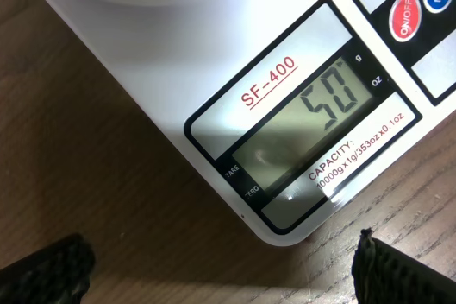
**With the camera held level facing north, which way from centre lies the display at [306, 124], west or east?**
East

**If x were measured leftward from the right edge, which of the display and the image centre would have the higher x, the centre or the object?**
The centre

